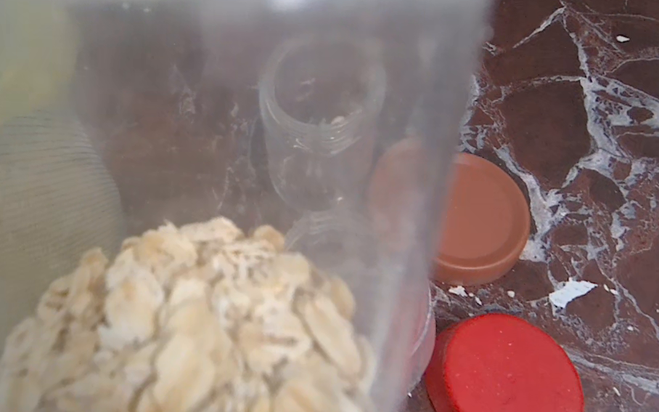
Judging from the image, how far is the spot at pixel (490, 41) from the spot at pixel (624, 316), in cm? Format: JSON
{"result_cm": 21.0}
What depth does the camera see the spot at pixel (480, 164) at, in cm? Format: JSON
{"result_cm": 37.3}
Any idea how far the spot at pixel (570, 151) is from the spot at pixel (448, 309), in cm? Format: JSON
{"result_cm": 14.2}
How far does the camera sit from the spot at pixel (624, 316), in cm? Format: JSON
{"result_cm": 35.5}
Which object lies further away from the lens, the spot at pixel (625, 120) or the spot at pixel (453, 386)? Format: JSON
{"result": "spot at pixel (625, 120)"}
